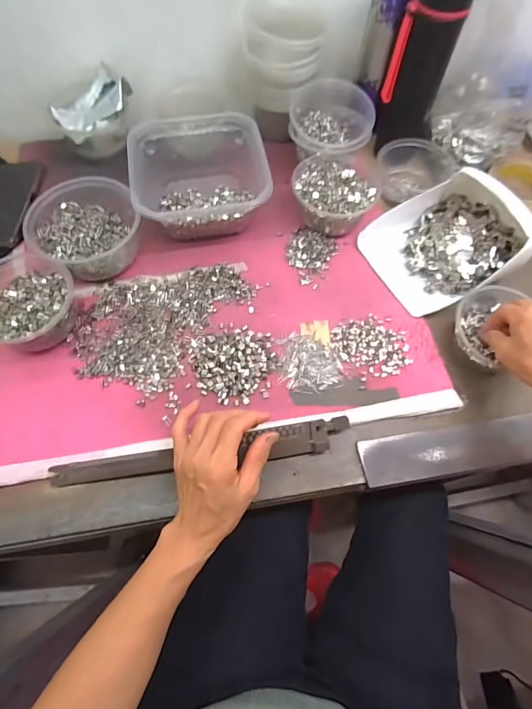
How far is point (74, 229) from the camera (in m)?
0.470
